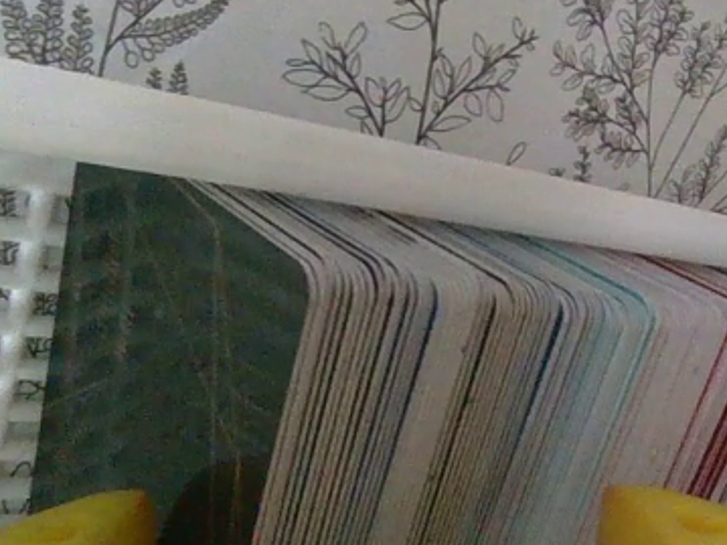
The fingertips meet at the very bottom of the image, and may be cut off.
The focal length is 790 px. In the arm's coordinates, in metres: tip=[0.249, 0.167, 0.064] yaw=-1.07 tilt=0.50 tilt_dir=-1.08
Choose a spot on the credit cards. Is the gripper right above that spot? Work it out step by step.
Credit cards: pixel (527, 408)
Going straight down, the gripper lands at: (380, 525)
Offset right in the image ~ 0.017 m
Offset up in the image ~ 0.013 m
Image right, in the arm's axes = (cos(yaw), sin(yaw)) = (cos(-1.07), sin(-1.07)) = (0.480, -0.877)
Image up, in the arm's axes = (-sin(yaw), cos(yaw)) = (0.877, 0.480)
Move = offset right * image right + offset up * image up = 0.017 * (0.480, -0.877) + 0.013 * (0.877, 0.480) = (0.020, -0.009) m
Target = tip + move = (0.249, 0.167) + (0.020, -0.009) = (0.269, 0.158) m
Length of the move = sqrt(0.020**2 + (-0.009)**2) = 0.022 m
Lined up (within 0.02 m)? 0.022 >= 0.02, so no
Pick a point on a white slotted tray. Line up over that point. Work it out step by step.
White slotted tray: pixel (325, 154)
Going straight down, the gripper lands at: (380, 525)
Offset right in the image ~ 0.000 m
Offset up in the image ~ 0.042 m
Image right, in the arm's axes = (cos(yaw), sin(yaw)) = (cos(-1.07), sin(-1.07)) = (0.480, -0.877)
Image up, in the arm's axes = (-sin(yaw), cos(yaw)) = (0.877, 0.480)
Move = offset right * image right + offset up * image up = 0.000 * (0.480, -0.877) + 0.042 * (0.877, 0.480) = (0.037, 0.020) m
Target = tip + move = (0.249, 0.167) + (0.037, 0.020) = (0.286, 0.187) m
Length of the move = sqrt(0.037**2 + 0.020**2) = 0.042 m
Lined up already (within 0.02 m)? 0.042 >= 0.02, so no
